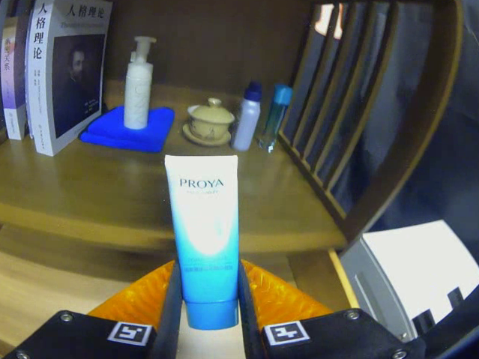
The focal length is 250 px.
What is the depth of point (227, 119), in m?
0.394
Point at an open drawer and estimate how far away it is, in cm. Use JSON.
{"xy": [22, 277], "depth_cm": 22.8}
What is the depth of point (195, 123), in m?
0.393
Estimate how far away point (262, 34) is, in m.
0.413
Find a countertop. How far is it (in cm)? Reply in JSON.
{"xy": [82, 196], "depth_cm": 26.0}
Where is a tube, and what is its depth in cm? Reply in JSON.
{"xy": [203, 232], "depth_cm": 12.4}
